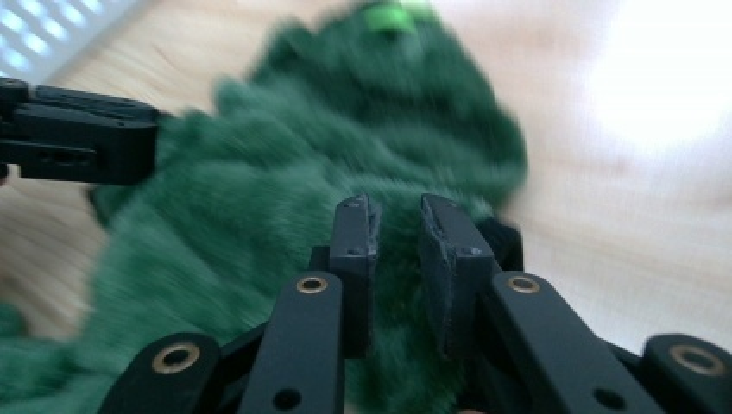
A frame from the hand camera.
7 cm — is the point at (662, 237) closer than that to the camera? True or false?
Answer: false
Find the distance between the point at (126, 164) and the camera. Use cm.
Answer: I'd estimate 12.6 cm.
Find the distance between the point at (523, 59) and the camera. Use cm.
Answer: The depth is 16.9 cm.
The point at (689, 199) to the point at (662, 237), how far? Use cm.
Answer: ~1.8 cm
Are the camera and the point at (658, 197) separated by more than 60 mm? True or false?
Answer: true
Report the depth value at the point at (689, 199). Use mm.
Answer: It's 123 mm away.
